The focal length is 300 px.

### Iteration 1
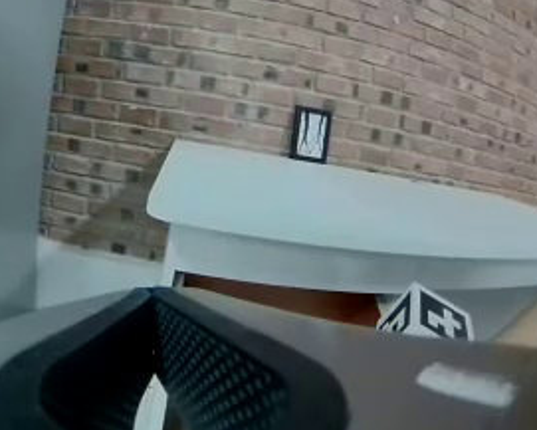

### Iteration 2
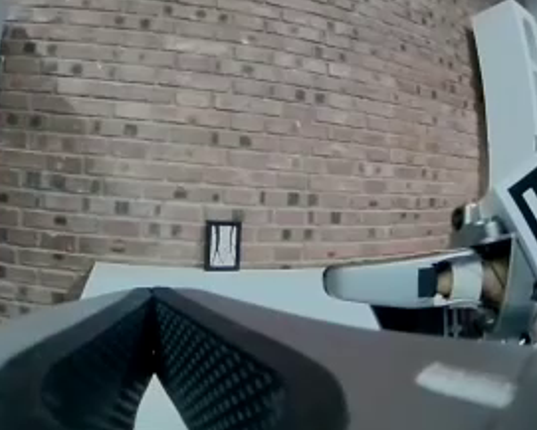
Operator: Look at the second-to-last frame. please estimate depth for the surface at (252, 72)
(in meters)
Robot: 0.786 meters
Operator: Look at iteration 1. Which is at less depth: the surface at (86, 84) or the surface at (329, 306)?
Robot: the surface at (329, 306)
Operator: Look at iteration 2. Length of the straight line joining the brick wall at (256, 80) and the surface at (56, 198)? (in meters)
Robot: 0.743 meters
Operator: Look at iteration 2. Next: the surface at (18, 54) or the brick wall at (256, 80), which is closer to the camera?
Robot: the surface at (18, 54)
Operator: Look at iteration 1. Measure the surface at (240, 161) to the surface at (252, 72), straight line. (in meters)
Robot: 0.319 meters
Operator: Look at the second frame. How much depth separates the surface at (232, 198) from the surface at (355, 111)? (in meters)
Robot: 0.186 meters
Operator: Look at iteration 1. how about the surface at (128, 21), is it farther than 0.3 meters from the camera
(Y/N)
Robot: Y
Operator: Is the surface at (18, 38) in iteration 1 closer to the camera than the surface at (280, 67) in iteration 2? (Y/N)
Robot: Y
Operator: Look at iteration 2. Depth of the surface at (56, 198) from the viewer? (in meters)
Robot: 0.704 meters
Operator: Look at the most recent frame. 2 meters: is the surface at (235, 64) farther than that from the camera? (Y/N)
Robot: N
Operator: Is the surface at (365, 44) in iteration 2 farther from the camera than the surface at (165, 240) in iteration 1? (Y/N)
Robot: Y
